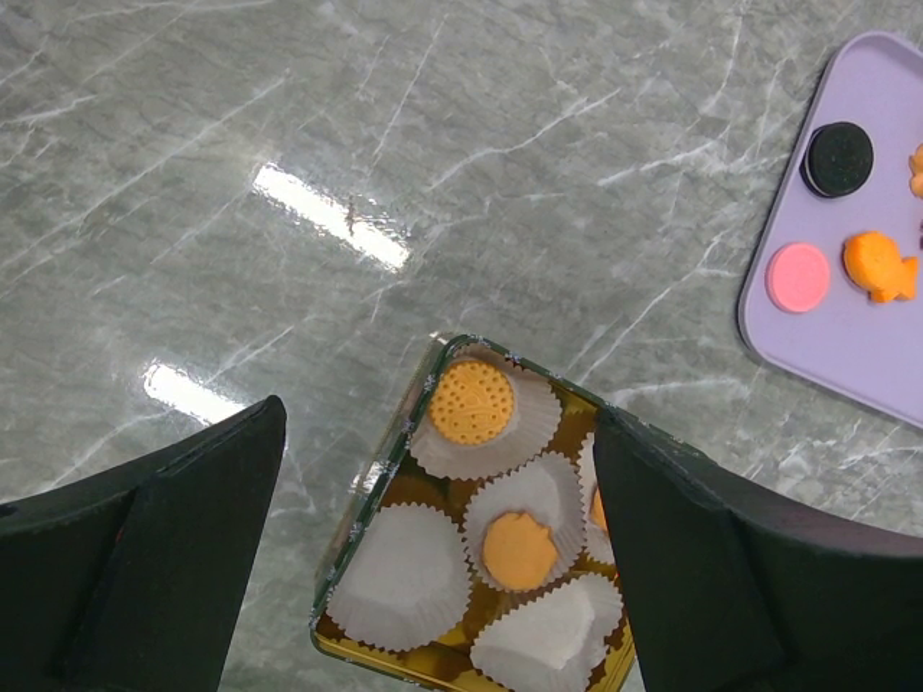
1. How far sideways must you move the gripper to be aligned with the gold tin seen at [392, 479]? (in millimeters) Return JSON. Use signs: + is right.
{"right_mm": -30}
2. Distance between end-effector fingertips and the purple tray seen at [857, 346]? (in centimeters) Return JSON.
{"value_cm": 36}
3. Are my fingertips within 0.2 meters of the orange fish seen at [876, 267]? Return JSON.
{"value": false}
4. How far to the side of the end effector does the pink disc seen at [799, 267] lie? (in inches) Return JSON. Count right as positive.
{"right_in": 9}
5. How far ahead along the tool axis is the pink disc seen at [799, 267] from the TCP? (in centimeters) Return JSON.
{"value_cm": 19}
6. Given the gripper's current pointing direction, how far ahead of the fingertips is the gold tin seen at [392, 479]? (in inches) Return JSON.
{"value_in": 2}
